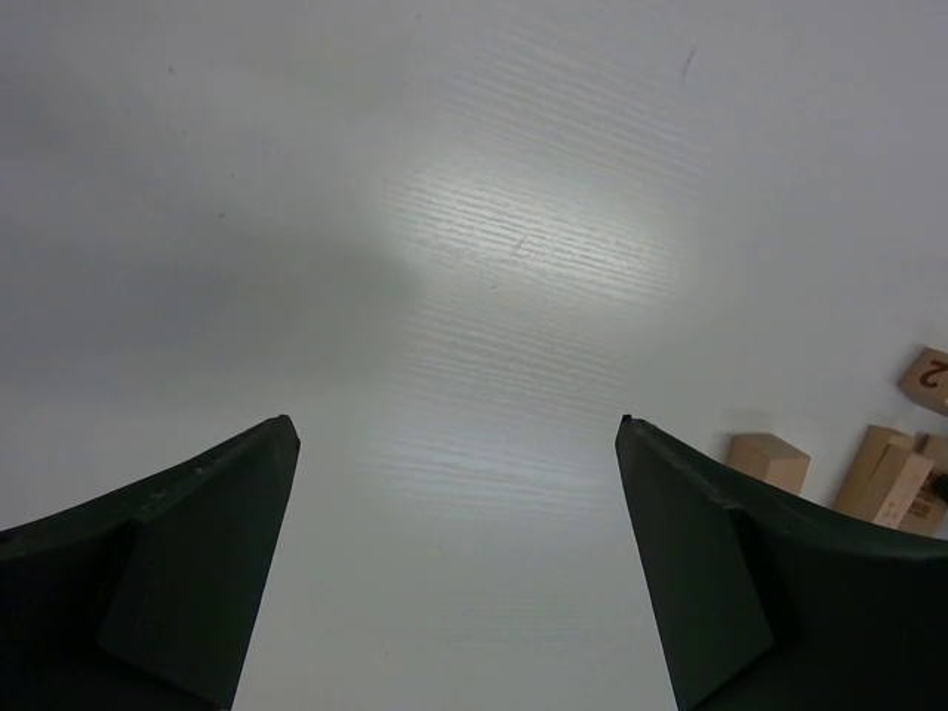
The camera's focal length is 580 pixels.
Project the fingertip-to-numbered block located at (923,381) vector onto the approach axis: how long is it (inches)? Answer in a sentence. In the gripper's forward direction, the gap from the tips to the numbered block located at (923,381) measures 5.2 inches.
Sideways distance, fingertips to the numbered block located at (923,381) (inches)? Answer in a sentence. With respect to the gripper tips, the lateral displacement of the numbered block located at (923,381) is 11.1 inches right.
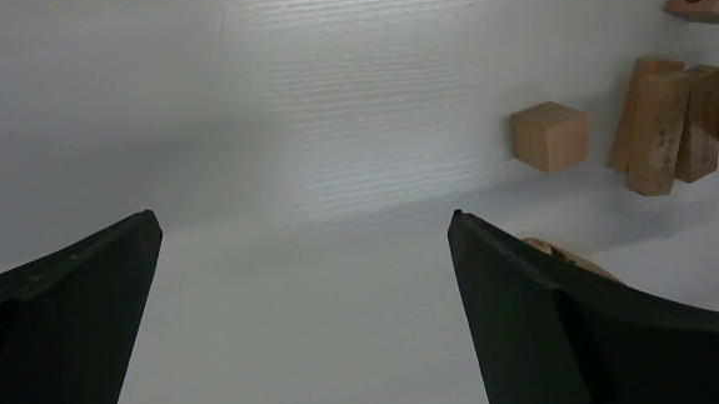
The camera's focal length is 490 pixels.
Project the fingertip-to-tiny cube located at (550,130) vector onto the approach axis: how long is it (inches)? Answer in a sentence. In the gripper's forward direction, the gap from the tips to the tiny cube located at (550,130) measures 4.2 inches.
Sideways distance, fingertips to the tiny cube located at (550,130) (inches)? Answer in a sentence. With respect to the gripper tips, the lateral displacement of the tiny cube located at (550,130) is 5.3 inches right.
